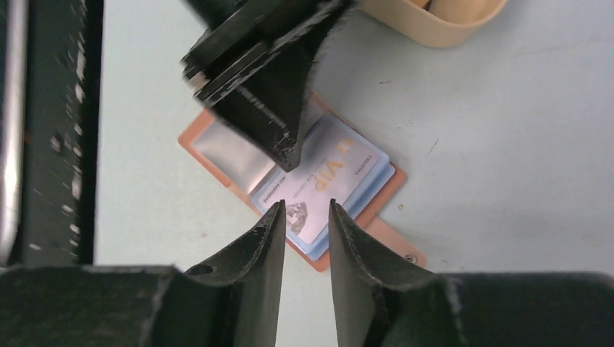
To reach the card holder near x=242, y=173, the hand has to go left.
Counting only the direction the gripper points, the card holder near x=242, y=173 is ahead of the jaw tips by 7.5 centimeters.
To line up with the white credit card near x=339, y=158, the gripper must shift right.
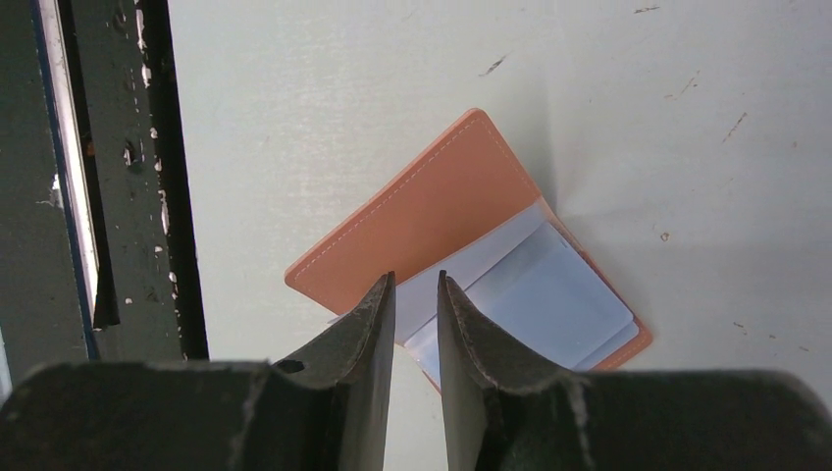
To reach the card holder near x=460, y=218, the hand has to go right.
Counting only the direction the gripper points, the card holder near x=460, y=218 is ahead of the jaw tips by 3.4 centimeters.
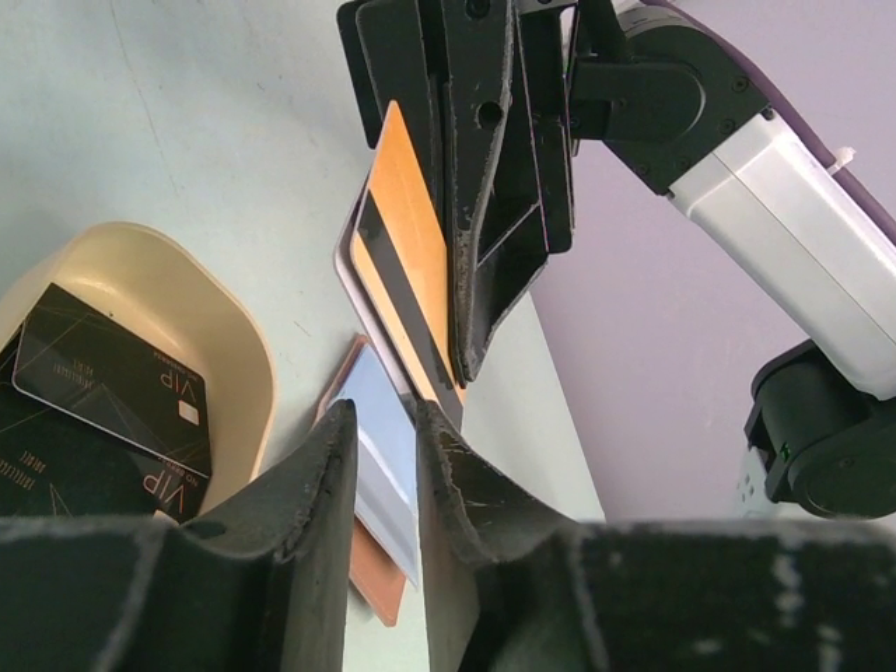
To reach the pale tan tray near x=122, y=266, the hand has to go left.
Counting only the direction the gripper points, the pale tan tray is ahead of the jaw tips by 9.2 centimeters.
